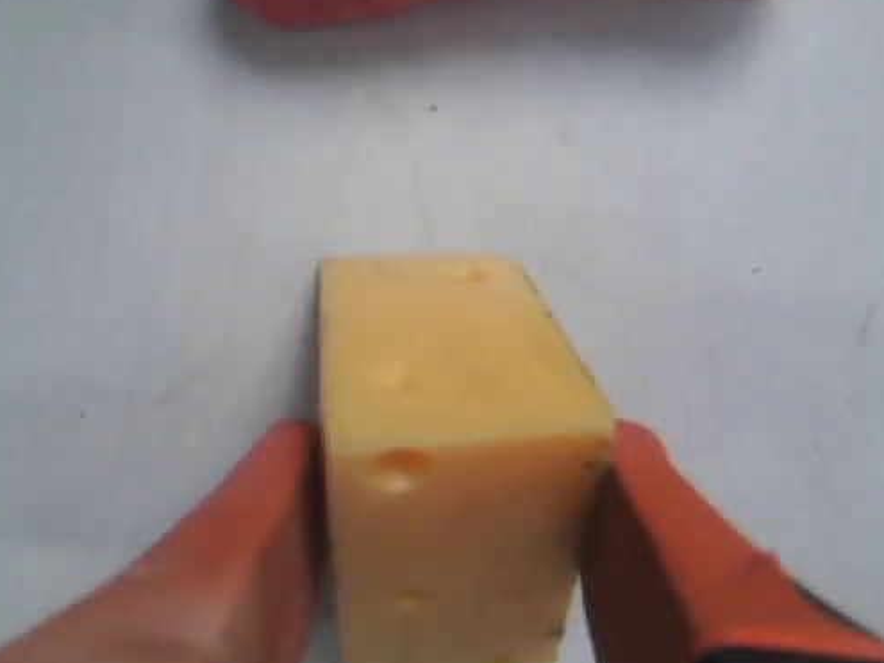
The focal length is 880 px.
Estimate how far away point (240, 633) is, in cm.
7.7
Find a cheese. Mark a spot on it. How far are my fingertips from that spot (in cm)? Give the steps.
Where the fingertips would meet: pixel (459, 486), depth ≈ 12.0 cm
Cheese: pixel (468, 424), depth ≈ 9.8 cm
Ahead = object depth - fingertip depth = 9.8 - 12.0 = -2.2 cm
Right of the fingertips ≈ 0.1 cm
Down from the fingertips ≈ -1.3 cm
Total distance = √(ahead² + right² + down²) = √((-2.2)² + 0.1² + (-1.3)²) = 2.6 cm
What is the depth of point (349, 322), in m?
0.120
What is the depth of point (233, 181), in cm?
14.2
